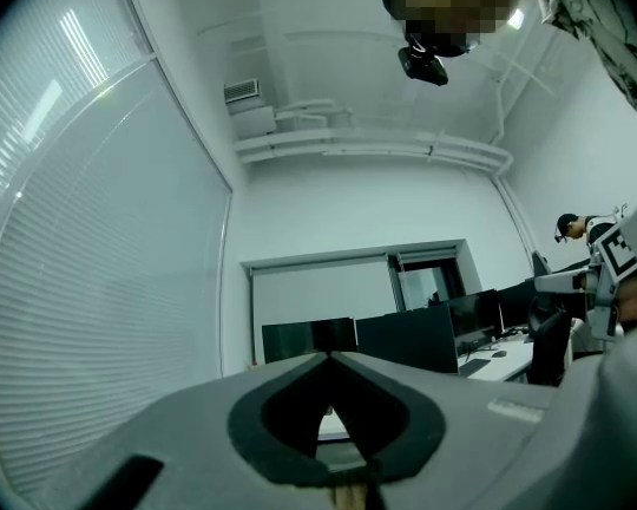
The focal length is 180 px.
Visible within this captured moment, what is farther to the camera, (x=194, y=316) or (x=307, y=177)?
(x=307, y=177)

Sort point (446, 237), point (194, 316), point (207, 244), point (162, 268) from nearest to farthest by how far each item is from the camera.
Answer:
point (162, 268) < point (194, 316) < point (207, 244) < point (446, 237)

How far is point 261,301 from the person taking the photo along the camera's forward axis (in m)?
1.50

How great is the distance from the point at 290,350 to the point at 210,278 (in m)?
0.72

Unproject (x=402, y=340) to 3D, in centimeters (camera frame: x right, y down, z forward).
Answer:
(41.7, 41.8, 76.9)

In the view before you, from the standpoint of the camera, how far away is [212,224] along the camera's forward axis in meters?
1.18

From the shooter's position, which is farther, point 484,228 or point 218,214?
point 484,228

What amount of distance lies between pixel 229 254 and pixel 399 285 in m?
1.52

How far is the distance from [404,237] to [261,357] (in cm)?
161.5

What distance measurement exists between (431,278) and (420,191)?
3.068 feet

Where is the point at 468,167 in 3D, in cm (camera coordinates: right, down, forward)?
(210.7, -128.4, 194.5)

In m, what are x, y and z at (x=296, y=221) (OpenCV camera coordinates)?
(-0.201, -0.312, 1.627)

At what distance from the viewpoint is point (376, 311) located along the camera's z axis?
1426mm

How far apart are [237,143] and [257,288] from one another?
1.38 m

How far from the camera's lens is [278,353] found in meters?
1.04

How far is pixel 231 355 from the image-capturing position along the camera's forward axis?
1091mm

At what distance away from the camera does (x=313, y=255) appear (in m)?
1.52

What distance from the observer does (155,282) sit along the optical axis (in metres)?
0.64

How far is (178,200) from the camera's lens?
834 millimetres

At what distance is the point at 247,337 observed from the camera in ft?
4.57

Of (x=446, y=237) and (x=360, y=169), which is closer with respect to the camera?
(x=446, y=237)

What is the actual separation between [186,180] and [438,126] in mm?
2785

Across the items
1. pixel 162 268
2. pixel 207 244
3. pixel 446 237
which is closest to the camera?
pixel 162 268
